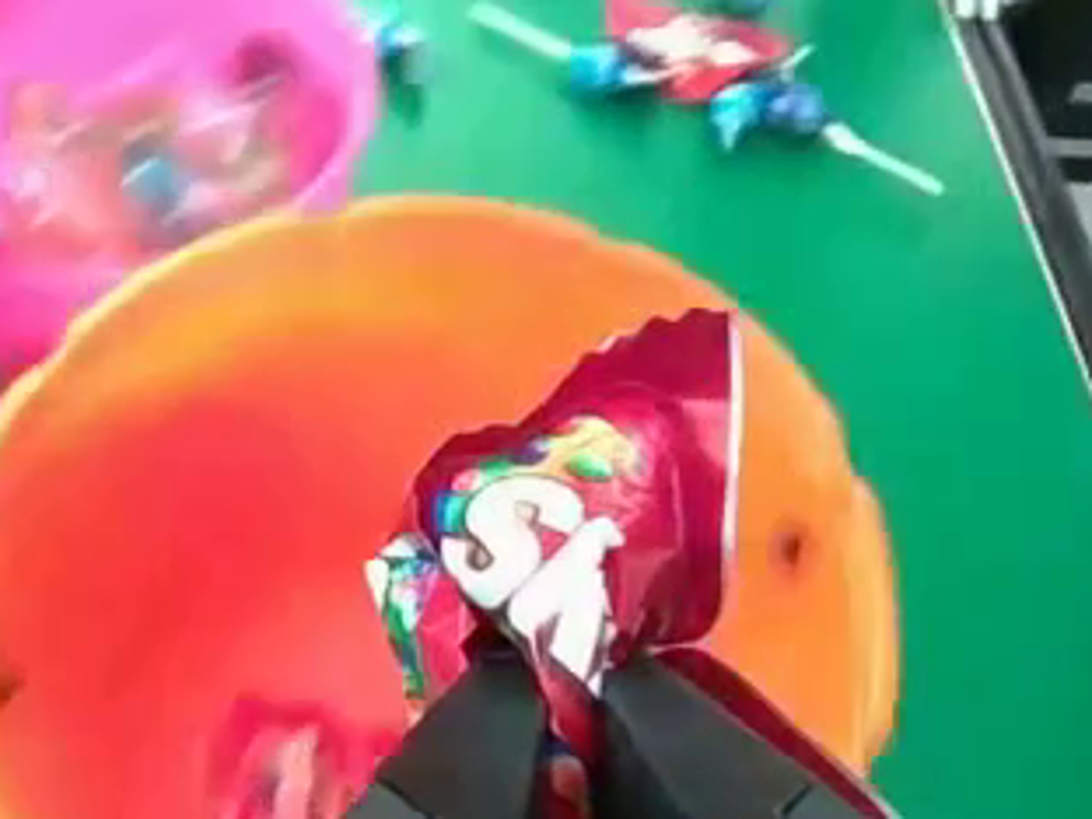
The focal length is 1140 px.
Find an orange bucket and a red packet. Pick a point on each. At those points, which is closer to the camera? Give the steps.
Orange bucket: at (173, 495), depth ≈ 27.1 cm
Red packet: at (712, 50), depth ≈ 48.2 cm
Depths: 27.1 < 48.2
Closer to the camera: orange bucket
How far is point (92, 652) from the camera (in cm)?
25.9
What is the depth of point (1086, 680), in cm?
35.3
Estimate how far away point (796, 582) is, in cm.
23.8
